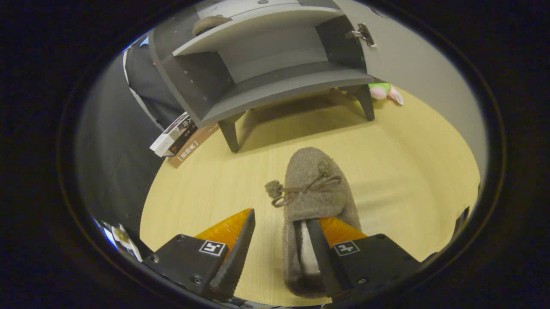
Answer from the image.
What distance separates the spot at (192, 203) from the camera? Give it in mm.
267 millimetres

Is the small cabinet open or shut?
It is open.

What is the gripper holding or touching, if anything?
One of its orange-tipped fingers is at the opening of a greyish-brown slip-on shoe.

What's the range from the camera to the shoe cabinet at pixel (275, 86)? Give it in mm.
256 millimetres

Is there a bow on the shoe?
Yes, there is.

Where along the depth axis is the spot at (317, 61), counting from the camera? Give it in mm.
378 millimetres

